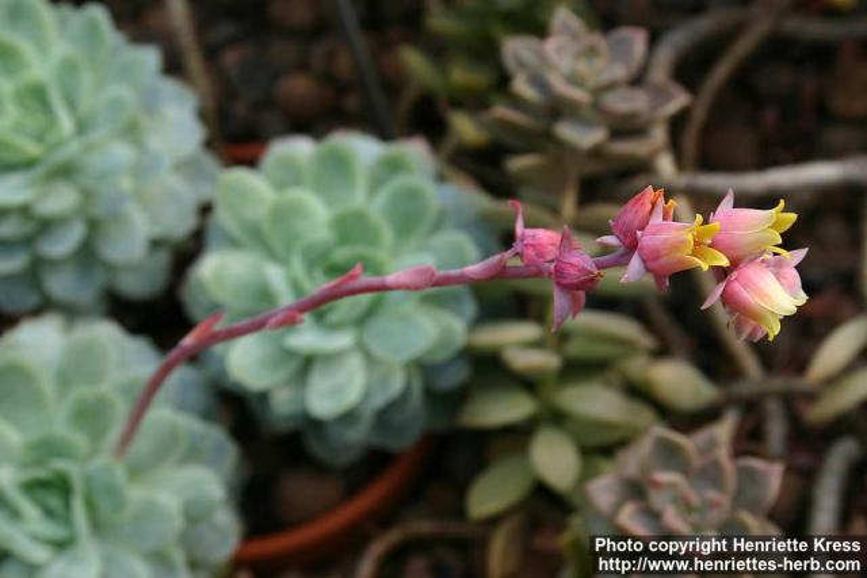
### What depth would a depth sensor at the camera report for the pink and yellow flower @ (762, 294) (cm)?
roughly 28 centimetres

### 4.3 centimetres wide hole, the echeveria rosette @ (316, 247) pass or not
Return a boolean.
false

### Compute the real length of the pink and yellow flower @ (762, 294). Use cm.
roughly 2 centimetres

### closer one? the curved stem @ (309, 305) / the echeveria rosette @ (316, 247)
the curved stem

